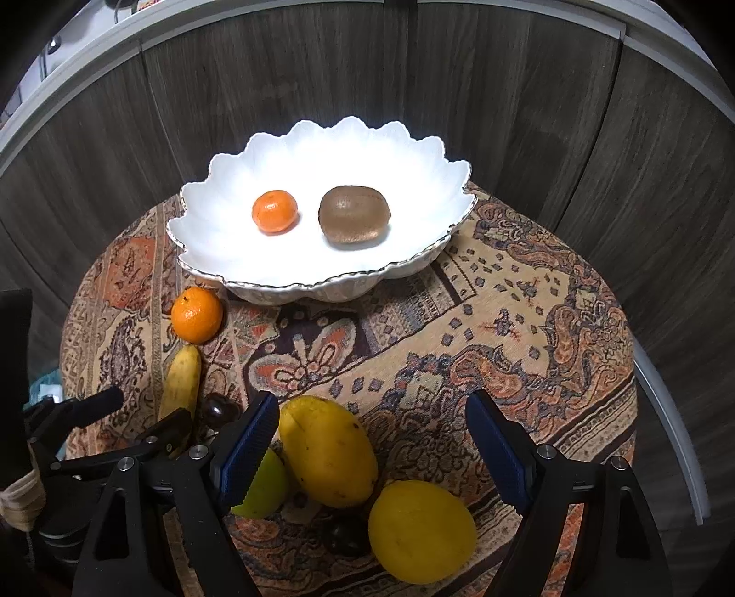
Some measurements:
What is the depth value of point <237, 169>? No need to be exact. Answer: About 28 centimetres from the camera.
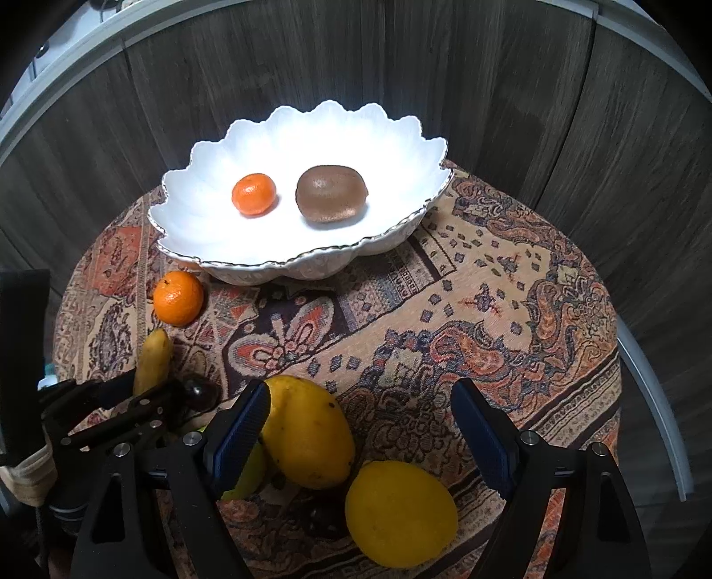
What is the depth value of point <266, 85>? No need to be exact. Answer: About 34 centimetres from the camera.
